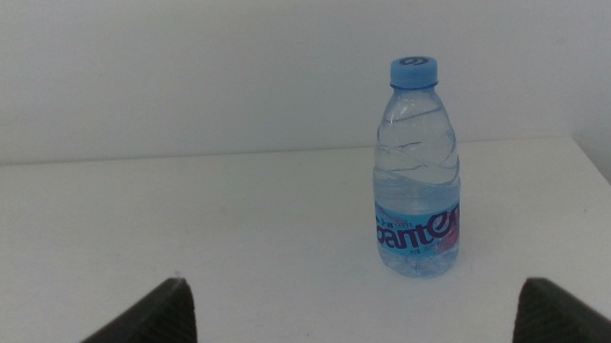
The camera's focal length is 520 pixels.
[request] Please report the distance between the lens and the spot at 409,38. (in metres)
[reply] 0.573m
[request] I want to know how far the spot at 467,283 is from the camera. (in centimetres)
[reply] 38.6cm
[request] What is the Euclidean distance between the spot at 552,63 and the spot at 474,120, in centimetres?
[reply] 10.0cm
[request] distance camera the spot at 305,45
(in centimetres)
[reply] 58.7cm
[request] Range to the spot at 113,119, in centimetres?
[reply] 65.1cm
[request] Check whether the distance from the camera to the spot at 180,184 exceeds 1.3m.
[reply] no
